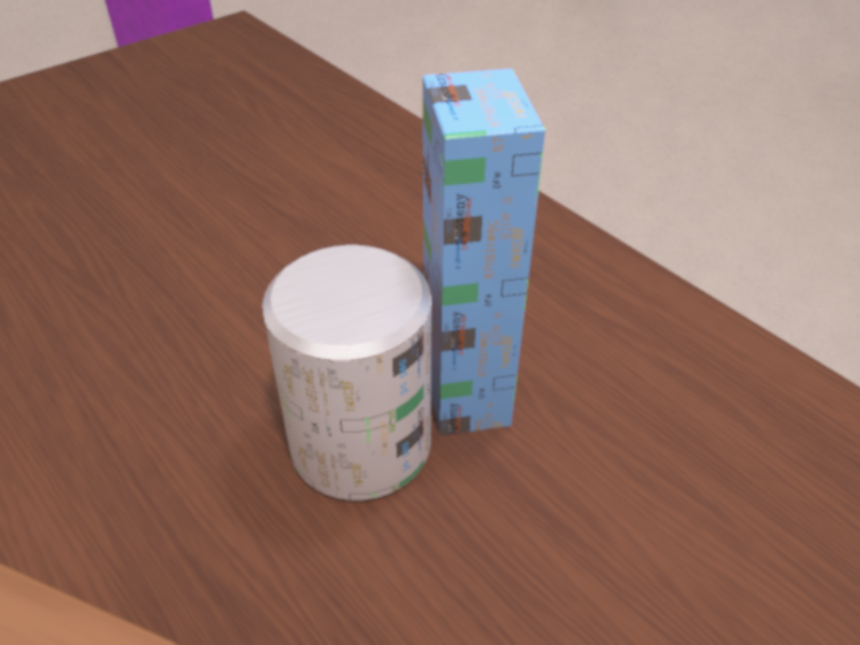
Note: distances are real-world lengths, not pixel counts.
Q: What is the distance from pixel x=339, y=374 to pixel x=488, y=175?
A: about 102 mm
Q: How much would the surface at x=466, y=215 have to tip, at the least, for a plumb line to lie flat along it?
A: about 0 deg
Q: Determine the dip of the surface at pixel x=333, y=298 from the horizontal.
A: about 0 deg
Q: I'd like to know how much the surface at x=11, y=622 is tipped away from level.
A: about 0 deg
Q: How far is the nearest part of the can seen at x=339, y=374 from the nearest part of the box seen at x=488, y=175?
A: about 6 mm
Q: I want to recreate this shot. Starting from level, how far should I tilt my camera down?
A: about 44 deg
